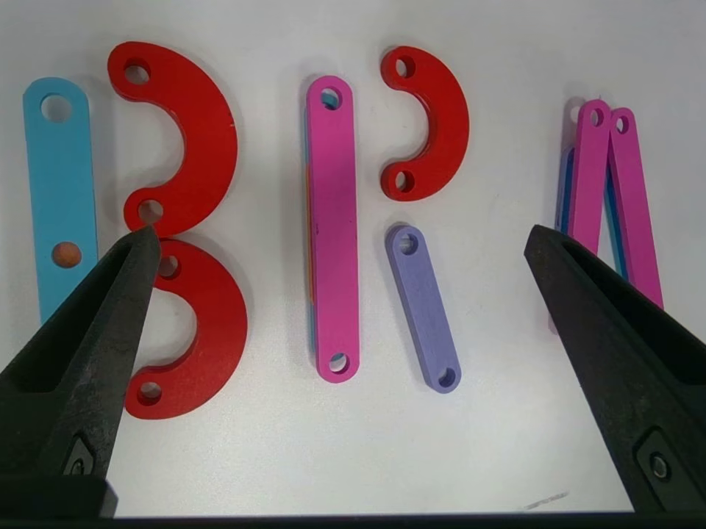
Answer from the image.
Could you check if the point at <494, 313> is closer to the camera than 110 millimeters? Return a boolean.
False
Could you check if the point at <612, 408> is closer to the camera than 60 millimeters? Return a boolean.
False
Could you check if the point at <191, 508> is closer to the camera than 90 millimeters? Return a boolean.
False
Could you check if the point at <224, 116> is closer to the camera than 100 millimeters? Return a boolean.
False
Could you check if the point at <237, 397> is closer to the camera than 100 millimeters? Return a boolean.
False
Could you check if the point at <531, 28> is closer to the camera than 140 millimeters? Return a boolean.
False
